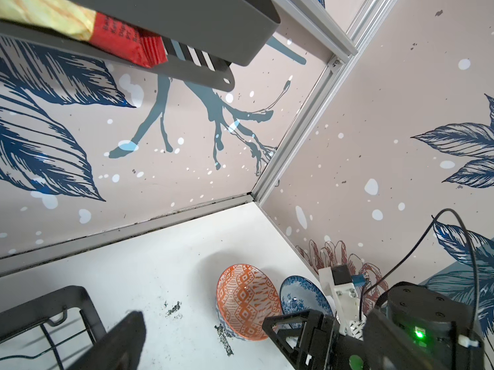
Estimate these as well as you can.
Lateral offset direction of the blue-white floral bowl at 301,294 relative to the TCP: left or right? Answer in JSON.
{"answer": "right"}

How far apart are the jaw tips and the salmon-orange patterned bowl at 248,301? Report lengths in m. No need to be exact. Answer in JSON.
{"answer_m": 0.34}

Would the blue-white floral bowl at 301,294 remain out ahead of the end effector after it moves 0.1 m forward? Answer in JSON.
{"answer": true}

